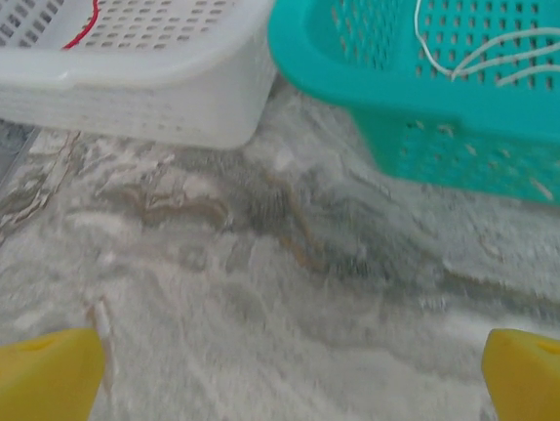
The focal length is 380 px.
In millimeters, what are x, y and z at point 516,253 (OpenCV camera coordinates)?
(114, 21, 180)

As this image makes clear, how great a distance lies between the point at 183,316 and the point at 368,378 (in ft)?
0.31

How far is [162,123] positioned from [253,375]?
0.13 metres

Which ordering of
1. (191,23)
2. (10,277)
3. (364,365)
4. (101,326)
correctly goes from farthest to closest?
(191,23)
(10,277)
(101,326)
(364,365)

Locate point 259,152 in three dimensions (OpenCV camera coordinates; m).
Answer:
(-0.012, -0.035, 0.231)

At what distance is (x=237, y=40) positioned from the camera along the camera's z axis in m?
0.12

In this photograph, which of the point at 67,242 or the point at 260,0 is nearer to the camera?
the point at 260,0

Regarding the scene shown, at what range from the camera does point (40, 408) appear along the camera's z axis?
74 millimetres

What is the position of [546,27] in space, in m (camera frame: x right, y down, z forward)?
(0.162, -0.111, 0.227)

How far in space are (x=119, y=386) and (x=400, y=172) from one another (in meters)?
0.17

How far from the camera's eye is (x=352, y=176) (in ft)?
0.70

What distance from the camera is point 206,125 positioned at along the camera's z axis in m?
0.19

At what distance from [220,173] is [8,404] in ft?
0.57

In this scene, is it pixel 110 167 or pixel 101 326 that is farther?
pixel 110 167

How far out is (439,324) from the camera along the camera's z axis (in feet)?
0.57

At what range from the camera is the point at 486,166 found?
0.496 feet

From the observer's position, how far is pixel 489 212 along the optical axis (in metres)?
0.19

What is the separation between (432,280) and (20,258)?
0.764ft

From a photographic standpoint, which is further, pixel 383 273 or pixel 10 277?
pixel 10 277

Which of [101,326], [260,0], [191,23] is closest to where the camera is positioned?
[260,0]

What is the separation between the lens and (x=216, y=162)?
23.4 cm

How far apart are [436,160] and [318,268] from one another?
0.08 m

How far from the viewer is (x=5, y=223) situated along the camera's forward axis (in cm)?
24.3
